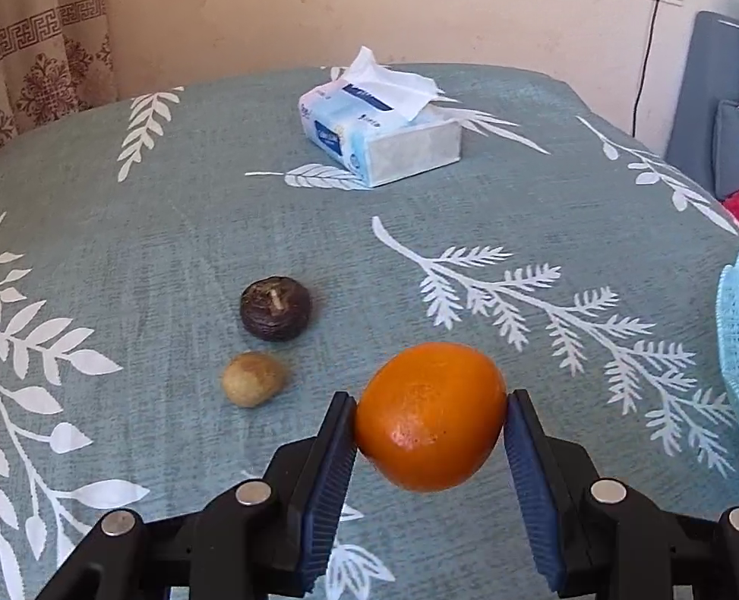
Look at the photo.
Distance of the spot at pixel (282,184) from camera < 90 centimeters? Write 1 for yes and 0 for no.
1
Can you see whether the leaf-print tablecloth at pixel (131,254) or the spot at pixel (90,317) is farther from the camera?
leaf-print tablecloth at pixel (131,254)
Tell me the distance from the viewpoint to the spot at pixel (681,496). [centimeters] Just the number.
16.6
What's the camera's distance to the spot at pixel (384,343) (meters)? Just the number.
0.246
